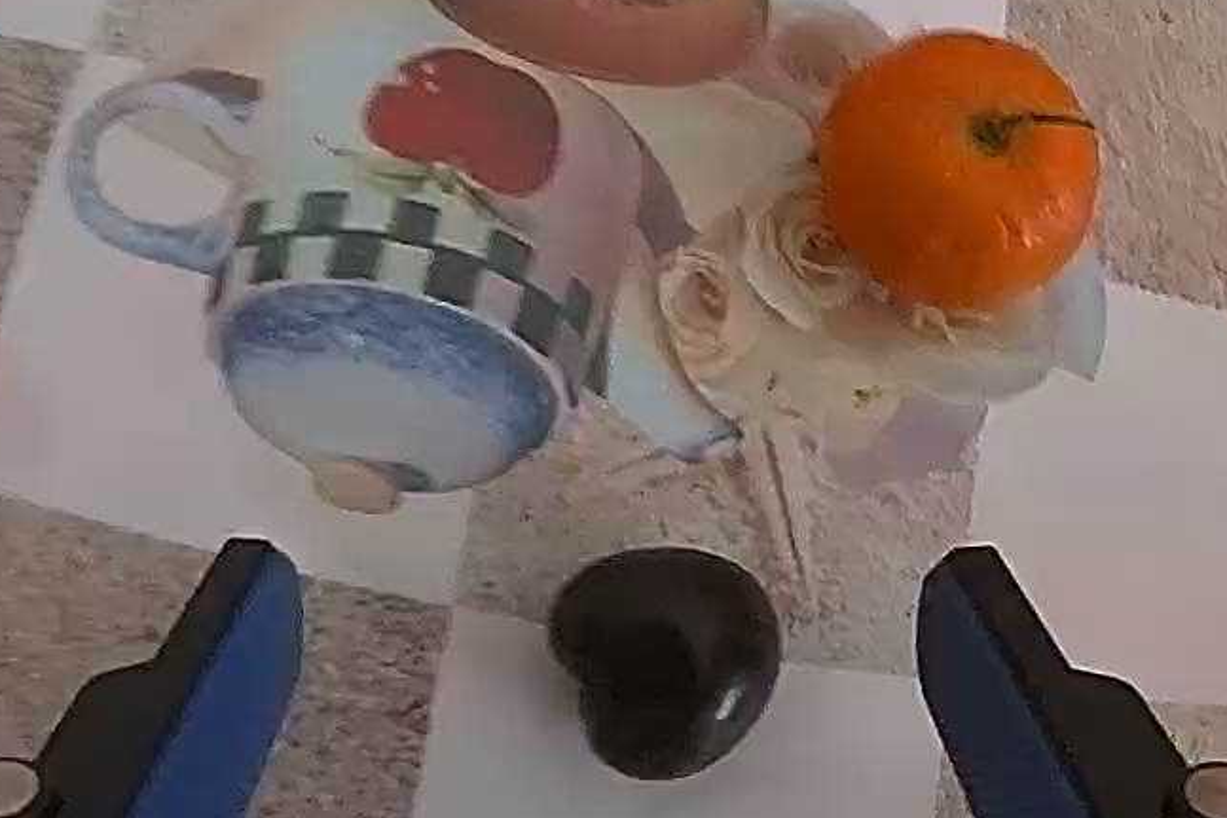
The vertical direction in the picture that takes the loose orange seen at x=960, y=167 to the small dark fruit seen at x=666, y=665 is down.
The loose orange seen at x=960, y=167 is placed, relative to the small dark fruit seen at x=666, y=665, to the right in this shot.
